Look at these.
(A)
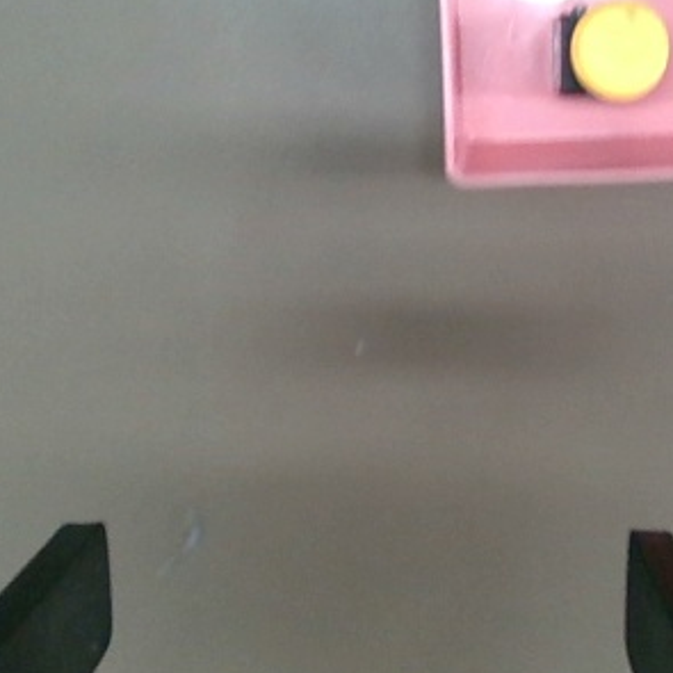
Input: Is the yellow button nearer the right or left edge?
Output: Right.
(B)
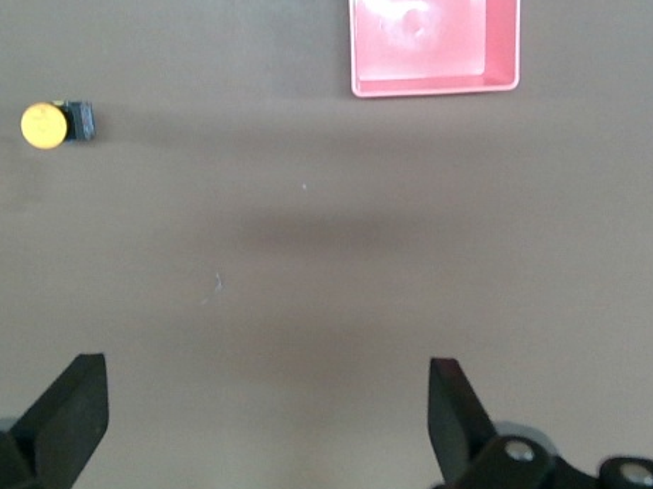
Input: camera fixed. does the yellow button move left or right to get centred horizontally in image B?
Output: Right.
